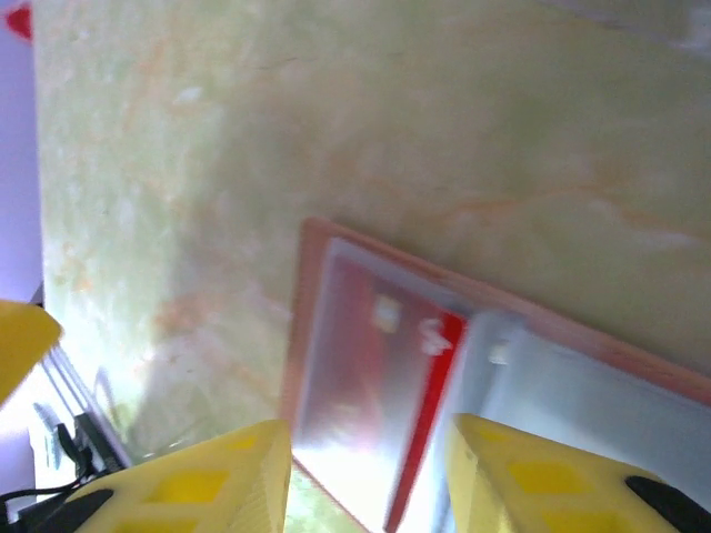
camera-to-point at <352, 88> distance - 145 millimeters
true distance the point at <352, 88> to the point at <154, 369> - 232 millimeters
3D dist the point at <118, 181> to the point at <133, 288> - 74 millimeters
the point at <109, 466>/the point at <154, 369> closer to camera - the point at <154, 369>
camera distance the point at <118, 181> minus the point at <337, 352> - 130 millimeters
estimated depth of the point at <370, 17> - 137 millimeters
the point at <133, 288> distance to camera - 294 millimeters
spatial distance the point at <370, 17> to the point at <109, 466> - 387 millimeters
